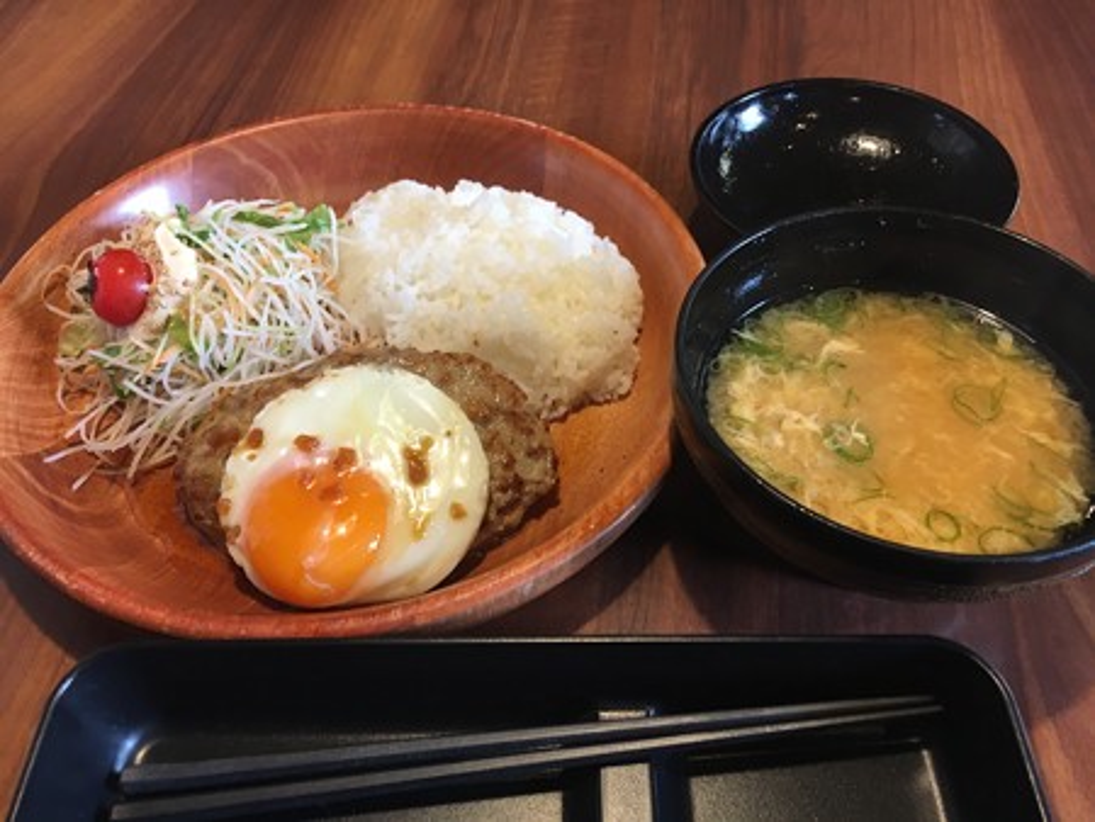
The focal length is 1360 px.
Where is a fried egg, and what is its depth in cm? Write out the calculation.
Location: (354, 490)
Endpoints: (227, 541), (478, 438)
Size in pixels = sqrt((478 - 227)^2 + (541 - 438)^2) = 271 px
Physical size ≈ 7.4 cm
Distance = focal length * physical size / size in pixels = 1360 * 7.4 / 271 = 37.1 cm
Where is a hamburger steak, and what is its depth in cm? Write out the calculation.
Location: (453, 378)
Endpoints: (186, 441), (546, 431)
Size in pixels = sqrt((546 - 186)^2 + (441 - 431)^2) = 360 px
Physical size ≈ 10.6 cm
Distance = focal length * physical size / size in pixels = 1360 * 10.6 / 360 = 40.0 cm
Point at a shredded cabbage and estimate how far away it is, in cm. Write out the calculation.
Location: (195, 324)
Endpoints: (49, 455), (337, 220)
Size in pixels = sqrt((337 - 49)^2 + (455 - 220)^2) = 372 px
Physical size ≈ 12.2 cm
Distance = focal length * physical size / size in pixels = 1360 * 12.2 / 372 = 44.6 cm
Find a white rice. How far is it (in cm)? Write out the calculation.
Location: (495, 288)
Endpoints: (346, 227), (636, 344)
Size in pixels = sqrt((636 - 346)^2 + (344 - 227)^2) = 313 px
Physical size ≈ 10.3 cm
Distance = focal length * physical size / size in pixels = 1360 * 10.3 / 313 = 44.8 cm
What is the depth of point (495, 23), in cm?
59.9
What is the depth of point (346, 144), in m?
0.492
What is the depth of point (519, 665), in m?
0.343
